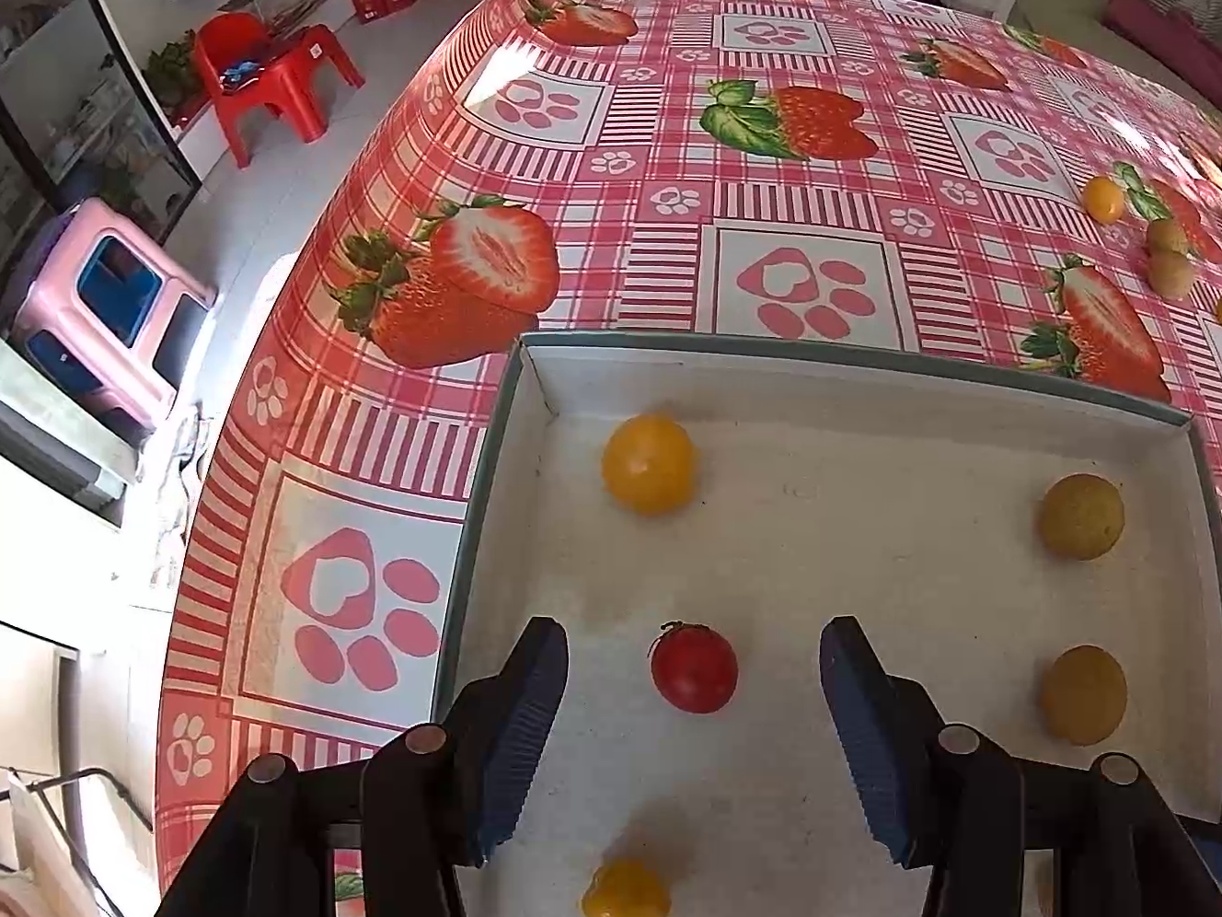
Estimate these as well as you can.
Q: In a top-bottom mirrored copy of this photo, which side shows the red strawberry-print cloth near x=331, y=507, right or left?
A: left
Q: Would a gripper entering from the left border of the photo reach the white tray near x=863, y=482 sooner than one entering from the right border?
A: no
